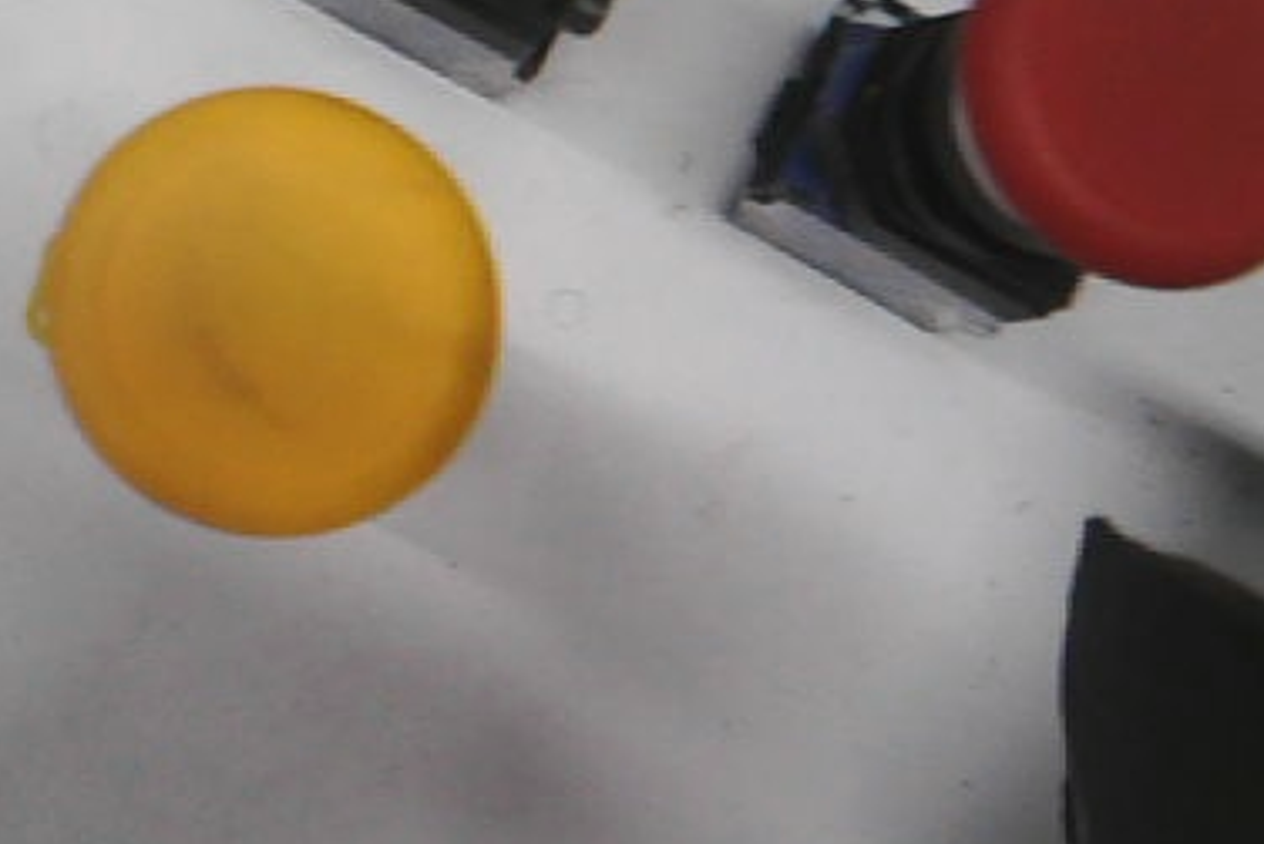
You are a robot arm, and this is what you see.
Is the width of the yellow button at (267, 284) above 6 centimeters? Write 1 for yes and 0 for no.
0
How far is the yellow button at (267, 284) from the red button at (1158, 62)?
around 8 centimeters
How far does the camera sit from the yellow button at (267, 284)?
around 14 centimeters
